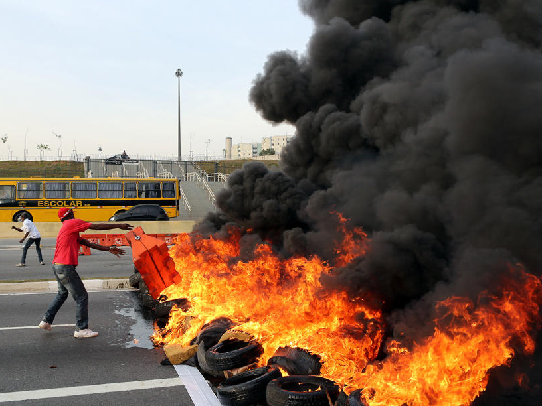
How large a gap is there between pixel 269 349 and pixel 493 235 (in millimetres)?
2638

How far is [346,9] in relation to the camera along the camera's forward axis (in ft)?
33.7

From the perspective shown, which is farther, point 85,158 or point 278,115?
point 85,158

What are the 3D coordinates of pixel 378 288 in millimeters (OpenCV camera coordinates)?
(1229, 979, 5352)

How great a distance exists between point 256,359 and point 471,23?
6.22 meters

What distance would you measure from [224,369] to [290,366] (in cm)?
72

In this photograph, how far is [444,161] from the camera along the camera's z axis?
595 cm

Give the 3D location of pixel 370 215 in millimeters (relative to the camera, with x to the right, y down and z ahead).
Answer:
(1454, 179, 6836)

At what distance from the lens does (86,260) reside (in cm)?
1428

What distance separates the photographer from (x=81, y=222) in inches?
264

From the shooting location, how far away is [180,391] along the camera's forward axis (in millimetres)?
4642

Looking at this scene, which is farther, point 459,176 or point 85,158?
point 85,158

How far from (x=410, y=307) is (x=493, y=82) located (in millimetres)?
2684

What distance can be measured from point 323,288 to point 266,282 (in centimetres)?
212

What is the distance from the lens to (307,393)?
404cm

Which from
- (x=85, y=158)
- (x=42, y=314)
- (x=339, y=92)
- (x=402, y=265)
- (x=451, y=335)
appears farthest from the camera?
(x=85, y=158)

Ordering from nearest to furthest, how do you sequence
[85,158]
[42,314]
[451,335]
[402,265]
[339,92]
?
[451,335] → [402,265] → [42,314] → [339,92] → [85,158]

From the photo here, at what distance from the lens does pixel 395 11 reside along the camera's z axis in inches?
377

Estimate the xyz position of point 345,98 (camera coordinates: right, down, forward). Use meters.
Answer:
(1.56, -2.19, 9.83)

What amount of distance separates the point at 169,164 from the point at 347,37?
31.7m

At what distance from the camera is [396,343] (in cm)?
447

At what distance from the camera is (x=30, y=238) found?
12787 millimetres
